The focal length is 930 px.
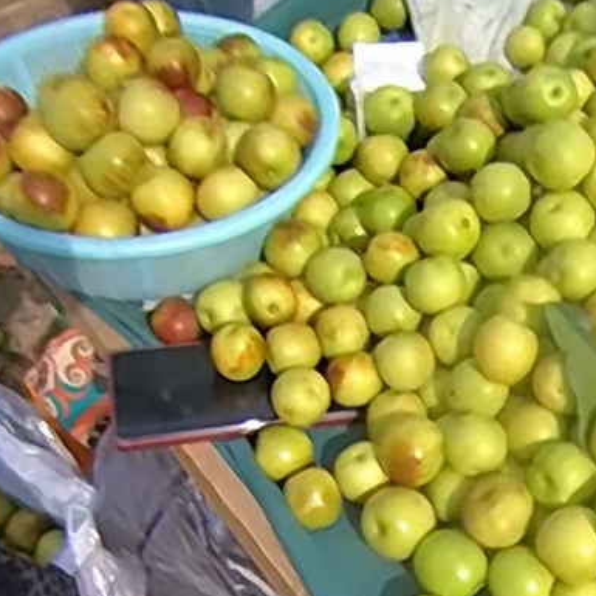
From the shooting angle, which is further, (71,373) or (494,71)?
(71,373)

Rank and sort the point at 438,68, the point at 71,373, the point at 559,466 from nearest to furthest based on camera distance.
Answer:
the point at 559,466
the point at 438,68
the point at 71,373

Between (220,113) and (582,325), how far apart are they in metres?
0.274

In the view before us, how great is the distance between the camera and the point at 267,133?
1.914 ft

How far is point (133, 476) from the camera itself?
0.685 metres

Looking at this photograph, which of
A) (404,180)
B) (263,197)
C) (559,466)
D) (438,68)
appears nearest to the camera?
(559,466)

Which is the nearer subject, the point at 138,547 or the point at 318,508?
the point at 318,508

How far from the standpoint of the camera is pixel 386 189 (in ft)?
2.106

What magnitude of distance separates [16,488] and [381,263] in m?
0.363

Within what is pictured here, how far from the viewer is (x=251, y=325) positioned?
1.943ft

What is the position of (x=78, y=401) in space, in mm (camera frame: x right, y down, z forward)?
(-194, 92, 833)

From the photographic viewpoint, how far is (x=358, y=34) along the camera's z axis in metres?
0.763

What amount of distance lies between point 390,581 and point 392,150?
12.51 inches

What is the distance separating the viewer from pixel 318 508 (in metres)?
0.536

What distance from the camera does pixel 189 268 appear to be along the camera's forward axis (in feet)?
2.015

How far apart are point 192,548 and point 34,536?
172 millimetres

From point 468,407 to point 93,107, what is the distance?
284mm

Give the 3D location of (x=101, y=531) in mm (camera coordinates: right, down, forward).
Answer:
(-143, 171, 681)

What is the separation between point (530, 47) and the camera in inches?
30.87

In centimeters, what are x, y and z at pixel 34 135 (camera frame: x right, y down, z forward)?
(-16.1, -9.9, 58.6)

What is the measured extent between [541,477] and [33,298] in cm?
81.8

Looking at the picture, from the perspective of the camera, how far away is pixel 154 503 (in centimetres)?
67.3
